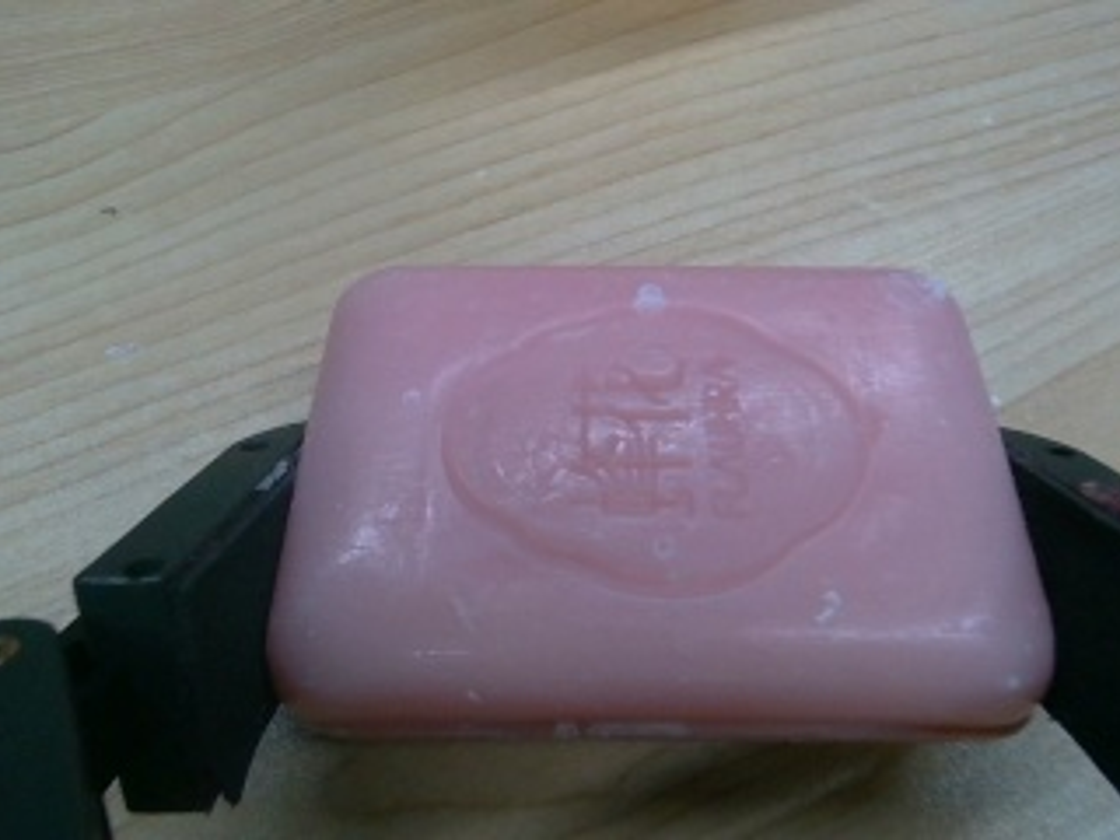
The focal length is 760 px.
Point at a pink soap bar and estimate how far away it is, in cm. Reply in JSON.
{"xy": [656, 530], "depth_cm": 7.2}
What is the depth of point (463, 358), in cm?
8.1
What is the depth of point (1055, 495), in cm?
7.5
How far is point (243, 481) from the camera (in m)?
0.078
